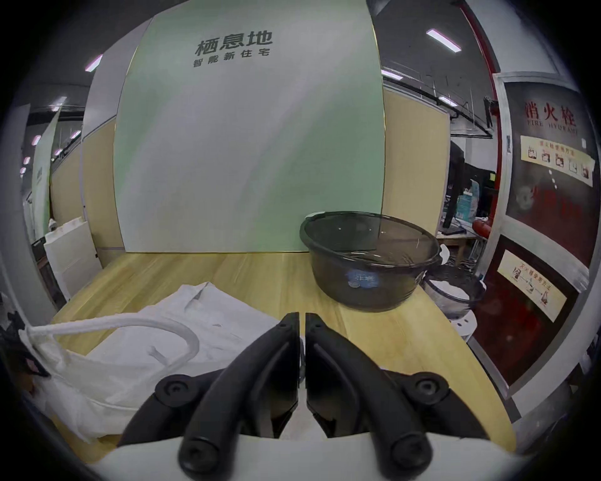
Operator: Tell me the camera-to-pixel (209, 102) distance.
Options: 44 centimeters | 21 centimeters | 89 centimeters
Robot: 44 centimeters
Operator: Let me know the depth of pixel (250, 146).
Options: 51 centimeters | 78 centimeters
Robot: 51 centimeters
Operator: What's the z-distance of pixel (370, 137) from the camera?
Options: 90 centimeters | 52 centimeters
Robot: 52 centimeters
